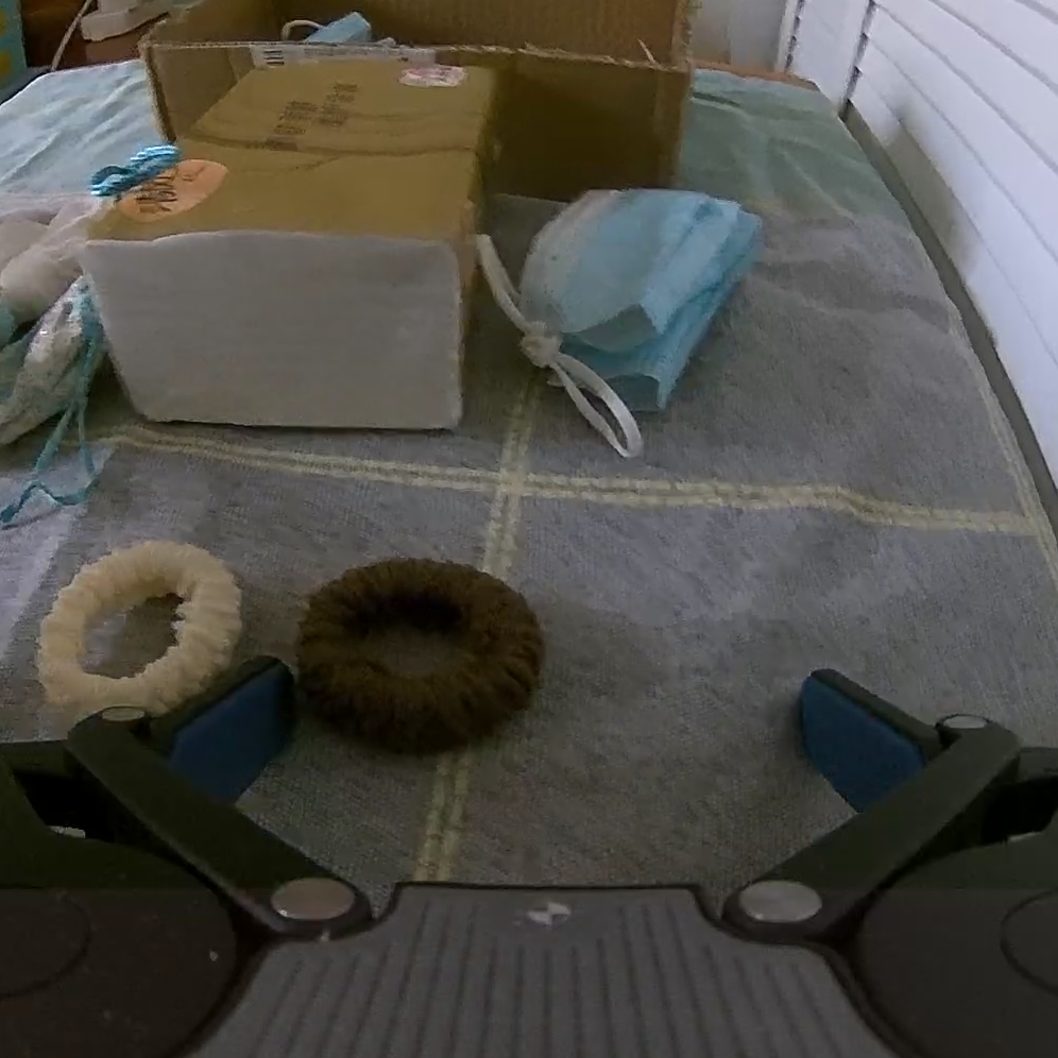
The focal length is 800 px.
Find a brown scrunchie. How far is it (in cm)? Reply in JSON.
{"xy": [437, 711], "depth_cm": 14.1}
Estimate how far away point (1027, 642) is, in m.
0.167
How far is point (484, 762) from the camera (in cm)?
14.6
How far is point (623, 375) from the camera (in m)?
0.204
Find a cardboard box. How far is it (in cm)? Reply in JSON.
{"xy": [289, 274], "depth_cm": 17.0}
